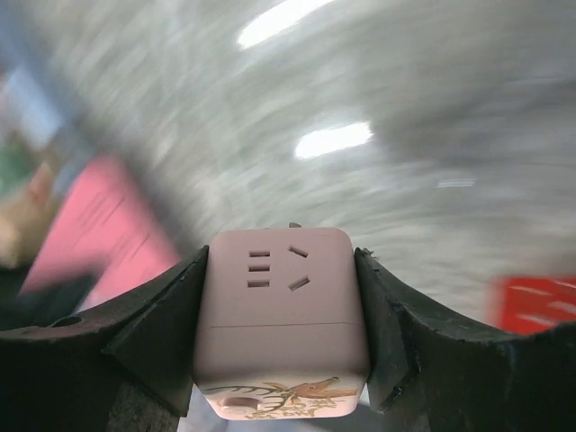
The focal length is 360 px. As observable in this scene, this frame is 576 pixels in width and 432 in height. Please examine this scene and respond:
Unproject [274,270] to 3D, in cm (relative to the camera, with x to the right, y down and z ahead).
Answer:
(-0.7, 1.9, 12.3)

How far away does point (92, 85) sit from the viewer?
295 millimetres

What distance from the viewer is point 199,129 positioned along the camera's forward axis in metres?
0.261

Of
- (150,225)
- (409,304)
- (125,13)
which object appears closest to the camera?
(409,304)

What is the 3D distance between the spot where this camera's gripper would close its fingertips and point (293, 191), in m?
0.109

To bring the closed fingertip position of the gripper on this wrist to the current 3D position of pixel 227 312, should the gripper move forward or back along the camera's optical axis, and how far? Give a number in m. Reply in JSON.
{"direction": "back", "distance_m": 0.037}

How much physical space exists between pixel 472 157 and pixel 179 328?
15.3cm

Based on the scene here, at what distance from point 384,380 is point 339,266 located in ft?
0.125

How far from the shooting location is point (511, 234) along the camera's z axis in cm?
18.8

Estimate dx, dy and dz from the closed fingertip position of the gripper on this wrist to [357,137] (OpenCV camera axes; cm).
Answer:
(4.1, -6.2, 5.0)

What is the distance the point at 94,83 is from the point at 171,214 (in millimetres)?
137

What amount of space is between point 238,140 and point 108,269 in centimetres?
17.7

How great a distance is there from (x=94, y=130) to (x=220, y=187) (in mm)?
151

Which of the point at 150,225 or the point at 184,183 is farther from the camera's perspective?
the point at 150,225

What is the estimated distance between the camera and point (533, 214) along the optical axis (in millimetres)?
175

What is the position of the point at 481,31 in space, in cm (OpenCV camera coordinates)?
(7.5, -7.3, 14.0)

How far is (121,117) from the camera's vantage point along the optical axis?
0.302 metres

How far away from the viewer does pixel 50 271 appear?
11.64 inches

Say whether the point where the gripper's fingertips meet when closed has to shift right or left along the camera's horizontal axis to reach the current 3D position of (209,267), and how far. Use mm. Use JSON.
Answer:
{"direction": "left", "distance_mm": 26}

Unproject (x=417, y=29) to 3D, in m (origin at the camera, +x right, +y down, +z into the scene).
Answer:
(0.053, -0.080, 0.151)

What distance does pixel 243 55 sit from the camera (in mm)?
203

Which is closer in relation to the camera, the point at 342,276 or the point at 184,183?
the point at 342,276

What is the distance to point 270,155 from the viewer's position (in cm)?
24.1

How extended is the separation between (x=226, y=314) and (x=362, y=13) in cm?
14.1

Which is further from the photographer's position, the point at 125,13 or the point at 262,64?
the point at 125,13

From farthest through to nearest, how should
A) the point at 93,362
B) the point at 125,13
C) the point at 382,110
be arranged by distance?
the point at 125,13
the point at 382,110
the point at 93,362

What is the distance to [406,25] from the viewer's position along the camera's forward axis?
15.3 centimetres
